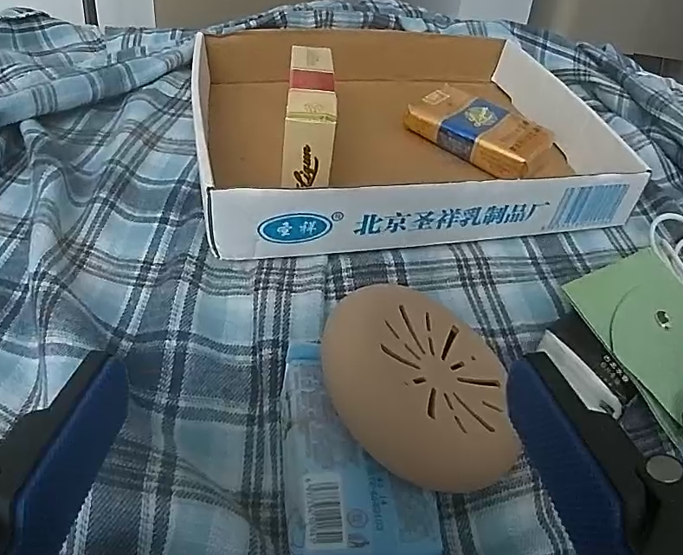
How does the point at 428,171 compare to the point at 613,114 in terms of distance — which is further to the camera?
the point at 613,114

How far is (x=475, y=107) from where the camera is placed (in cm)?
32.5

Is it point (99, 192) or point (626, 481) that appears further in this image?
point (99, 192)

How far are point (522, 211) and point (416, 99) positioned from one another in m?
0.15

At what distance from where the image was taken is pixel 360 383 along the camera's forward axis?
15.3cm

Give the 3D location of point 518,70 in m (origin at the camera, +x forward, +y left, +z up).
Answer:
(0.366, -0.137, 0.153)

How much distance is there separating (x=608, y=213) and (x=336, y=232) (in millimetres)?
161

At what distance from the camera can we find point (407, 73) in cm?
37.6

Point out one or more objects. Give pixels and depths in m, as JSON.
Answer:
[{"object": "blue tissue pack", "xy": [363, 519], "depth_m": 0.139}, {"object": "tan puff", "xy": [419, 398], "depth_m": 0.159}, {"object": "box", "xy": [406, 225], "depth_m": 0.240}]

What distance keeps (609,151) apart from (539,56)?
6.69 inches

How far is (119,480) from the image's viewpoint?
0.15 meters

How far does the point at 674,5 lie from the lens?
1343 mm

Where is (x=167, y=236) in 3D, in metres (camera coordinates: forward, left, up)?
(0.244, 0.083, 0.018)

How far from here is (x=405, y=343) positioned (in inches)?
6.96

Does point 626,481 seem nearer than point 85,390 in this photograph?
Yes

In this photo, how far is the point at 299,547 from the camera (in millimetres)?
138

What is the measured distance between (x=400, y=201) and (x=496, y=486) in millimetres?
124

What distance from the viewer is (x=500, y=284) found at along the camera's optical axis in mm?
247
